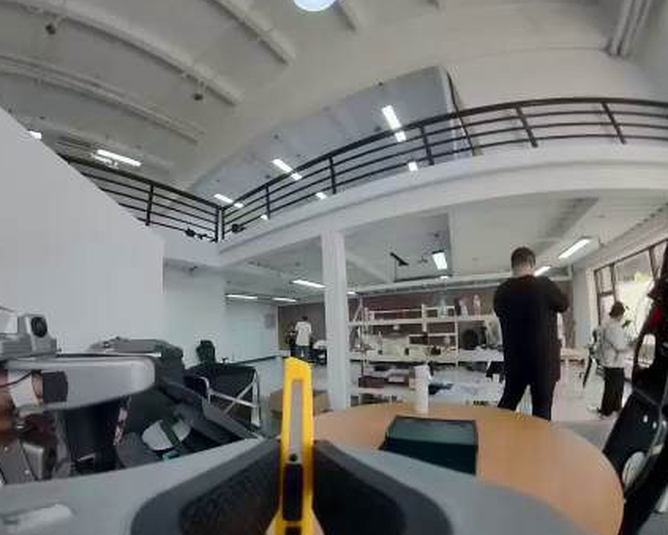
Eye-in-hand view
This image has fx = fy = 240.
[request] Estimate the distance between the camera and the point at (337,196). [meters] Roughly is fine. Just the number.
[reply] 2.9
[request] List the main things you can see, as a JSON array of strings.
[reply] ["utility knife", "gripper fingers", "round table", "box", "white bottle", "people", "shelves", "pillar", "balcony railing", "ceiling lights", "windows"]
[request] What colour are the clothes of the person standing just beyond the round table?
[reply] Black
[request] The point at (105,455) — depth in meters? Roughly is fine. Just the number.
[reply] 0.1
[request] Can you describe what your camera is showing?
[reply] Your gripper is holding up a utility knife near a round table in a spacious white workshop, with people, shelves and equipment around and a railed upper level above.
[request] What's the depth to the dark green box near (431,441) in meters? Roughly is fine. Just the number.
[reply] 0.5
